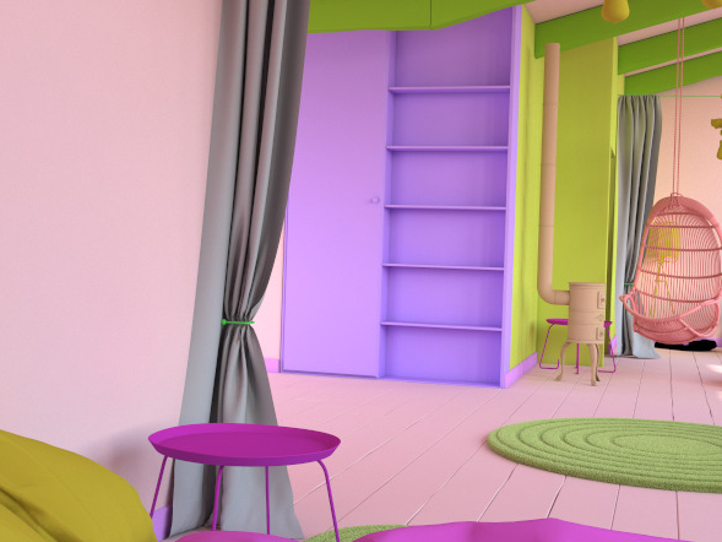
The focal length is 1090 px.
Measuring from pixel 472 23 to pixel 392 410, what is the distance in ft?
11.1

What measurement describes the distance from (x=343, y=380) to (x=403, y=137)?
204cm

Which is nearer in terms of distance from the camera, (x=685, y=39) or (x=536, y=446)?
(x=536, y=446)

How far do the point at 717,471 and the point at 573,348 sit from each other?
17.2ft

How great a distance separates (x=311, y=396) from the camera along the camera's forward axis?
7.63 m

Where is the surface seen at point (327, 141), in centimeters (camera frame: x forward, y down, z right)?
(882, -105, -27)

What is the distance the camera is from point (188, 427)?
141 inches

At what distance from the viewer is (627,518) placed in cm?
447

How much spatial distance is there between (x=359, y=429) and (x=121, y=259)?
10.2ft

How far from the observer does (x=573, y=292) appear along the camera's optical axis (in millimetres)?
9035

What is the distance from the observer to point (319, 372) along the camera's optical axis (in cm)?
886

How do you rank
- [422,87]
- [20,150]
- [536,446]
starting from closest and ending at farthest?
[20,150] → [536,446] → [422,87]

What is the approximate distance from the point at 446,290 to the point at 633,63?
158 inches

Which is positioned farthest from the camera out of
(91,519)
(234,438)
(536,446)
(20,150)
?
(536,446)

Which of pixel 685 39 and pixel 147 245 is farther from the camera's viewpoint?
pixel 685 39

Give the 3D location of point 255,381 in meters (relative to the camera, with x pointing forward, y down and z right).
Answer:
(4.17, 0.43, -0.41)

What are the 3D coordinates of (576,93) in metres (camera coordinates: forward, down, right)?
(10.46, -1.70, 2.06)

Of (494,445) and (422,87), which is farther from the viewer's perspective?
(422,87)

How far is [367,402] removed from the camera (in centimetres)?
745

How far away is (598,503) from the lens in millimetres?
4717

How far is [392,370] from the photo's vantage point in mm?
8959

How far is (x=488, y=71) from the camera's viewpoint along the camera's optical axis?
28.6 ft

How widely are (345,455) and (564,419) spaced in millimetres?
1729
